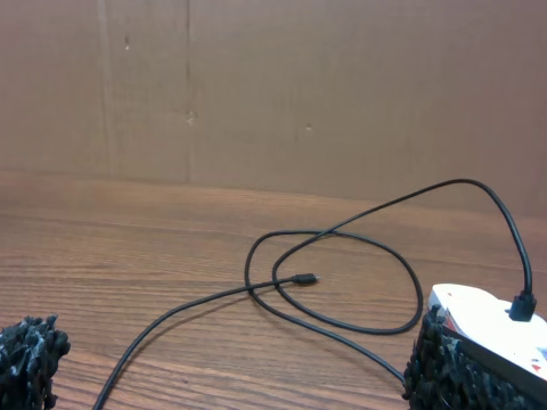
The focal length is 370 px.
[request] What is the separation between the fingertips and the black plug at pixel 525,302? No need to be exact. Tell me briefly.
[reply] Roughly 28 cm.
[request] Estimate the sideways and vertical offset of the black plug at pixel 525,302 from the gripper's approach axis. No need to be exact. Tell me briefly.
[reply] It's 21 cm right and 11 cm down.
